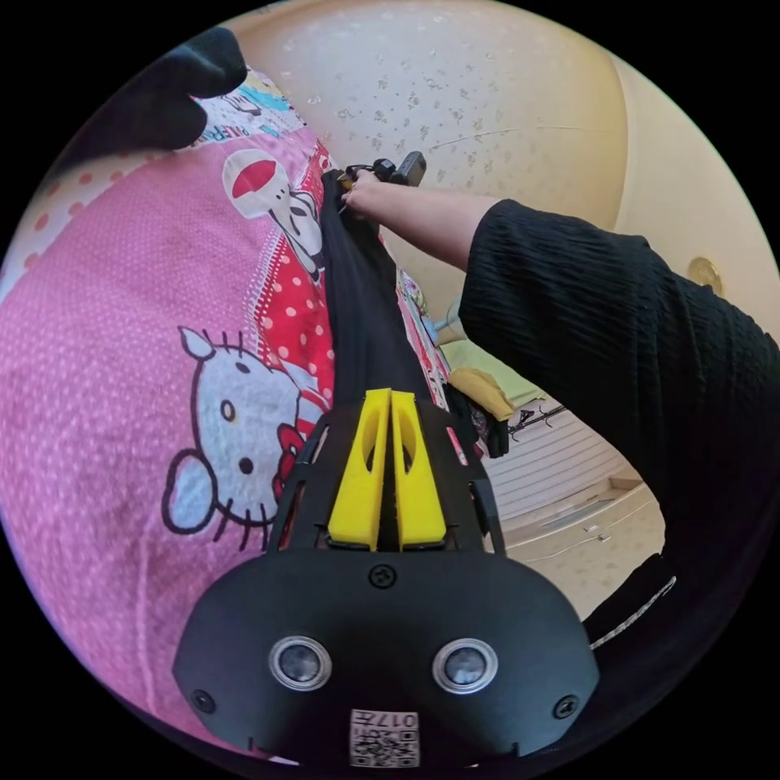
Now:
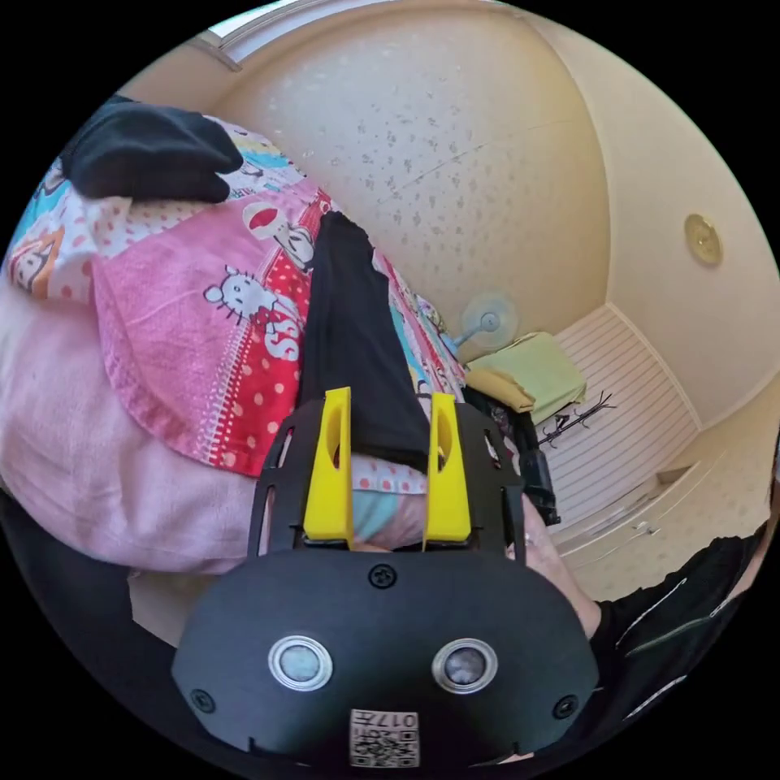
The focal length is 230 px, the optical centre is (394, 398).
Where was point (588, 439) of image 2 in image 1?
[548, 435]
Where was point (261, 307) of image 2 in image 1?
[283, 436]
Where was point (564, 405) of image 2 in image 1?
[529, 400]
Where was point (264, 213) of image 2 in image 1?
[257, 167]
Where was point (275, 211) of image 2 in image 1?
[272, 165]
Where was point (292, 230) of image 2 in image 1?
[294, 197]
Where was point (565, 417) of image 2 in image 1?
[530, 412]
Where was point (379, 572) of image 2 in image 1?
on the gripper
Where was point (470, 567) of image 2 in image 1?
on the gripper
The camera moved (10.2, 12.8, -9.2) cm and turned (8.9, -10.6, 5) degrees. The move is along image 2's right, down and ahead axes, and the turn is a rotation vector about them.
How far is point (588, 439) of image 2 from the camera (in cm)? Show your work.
Same point in image 1: (548, 435)
Lens distortion: too large to triangulate
Estimated depth ≈ 193.0 cm
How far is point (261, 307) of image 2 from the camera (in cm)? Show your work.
Same point in image 1: (283, 436)
Lens distortion: too large to triangulate
Estimated depth ≈ 19.6 cm
